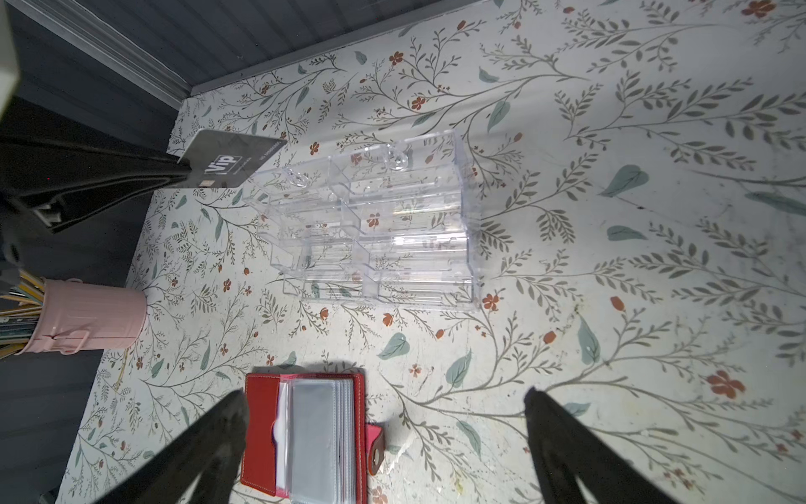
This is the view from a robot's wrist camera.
[request] In a 180-degree rotated copy of this photo, is the gripper to the right of the black card near (225,156)?
[reply] no
[request] Of the two sideways gaps around the red card holder near (258,466), is the gap to the left border the smaller one?
[reply] yes
